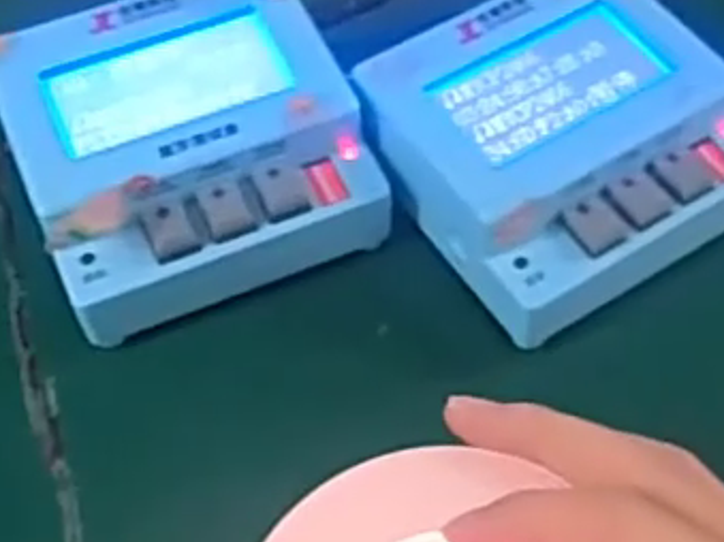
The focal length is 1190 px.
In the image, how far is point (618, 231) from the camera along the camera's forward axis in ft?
1.170

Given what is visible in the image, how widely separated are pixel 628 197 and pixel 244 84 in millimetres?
125

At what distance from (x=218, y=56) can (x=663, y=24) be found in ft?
0.473

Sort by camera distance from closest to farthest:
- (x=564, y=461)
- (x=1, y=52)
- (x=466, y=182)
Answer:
(x=564, y=461) → (x=466, y=182) → (x=1, y=52)

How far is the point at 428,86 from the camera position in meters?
0.375

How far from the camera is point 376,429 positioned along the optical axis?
36.1cm

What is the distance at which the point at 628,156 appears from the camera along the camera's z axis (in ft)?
1.194

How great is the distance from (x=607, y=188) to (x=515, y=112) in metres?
0.037

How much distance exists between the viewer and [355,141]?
1.244 ft

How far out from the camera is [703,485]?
0.916 feet

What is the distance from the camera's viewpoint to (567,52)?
382 millimetres

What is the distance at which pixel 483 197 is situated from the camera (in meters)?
0.348

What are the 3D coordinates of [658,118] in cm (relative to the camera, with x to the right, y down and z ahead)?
(9.1, -4.7, 36.3)

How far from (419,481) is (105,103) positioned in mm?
164

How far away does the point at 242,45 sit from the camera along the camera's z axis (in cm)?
38.6

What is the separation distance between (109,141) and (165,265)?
1.65 inches

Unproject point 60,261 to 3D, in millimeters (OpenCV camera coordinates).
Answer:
(-89, -3, 361)

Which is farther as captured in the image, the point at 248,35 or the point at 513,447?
the point at 248,35

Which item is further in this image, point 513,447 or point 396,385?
point 396,385

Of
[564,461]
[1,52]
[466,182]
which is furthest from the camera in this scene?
[1,52]

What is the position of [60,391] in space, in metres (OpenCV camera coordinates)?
(-0.091, 0.037, 0.370)

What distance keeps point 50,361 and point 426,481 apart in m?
0.143
